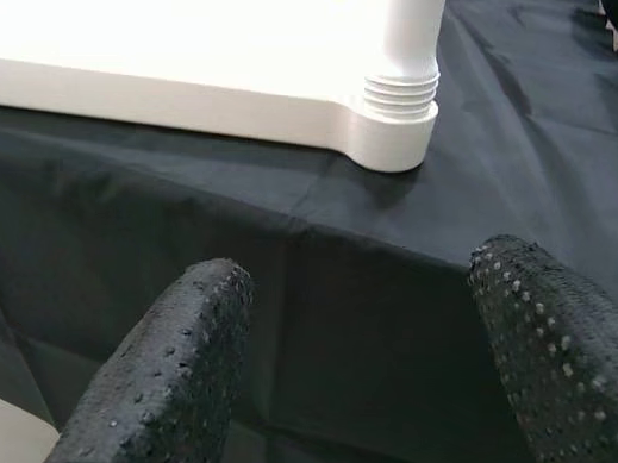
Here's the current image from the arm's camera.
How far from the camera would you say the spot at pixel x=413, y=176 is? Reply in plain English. Depth: 30.0 cm.
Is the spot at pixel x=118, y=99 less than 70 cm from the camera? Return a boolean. True
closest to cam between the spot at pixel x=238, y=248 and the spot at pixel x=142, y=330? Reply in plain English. It looks like the spot at pixel x=142, y=330 is nearer.
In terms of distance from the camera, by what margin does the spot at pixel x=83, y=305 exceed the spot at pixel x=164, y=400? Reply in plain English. 32.1 cm farther.
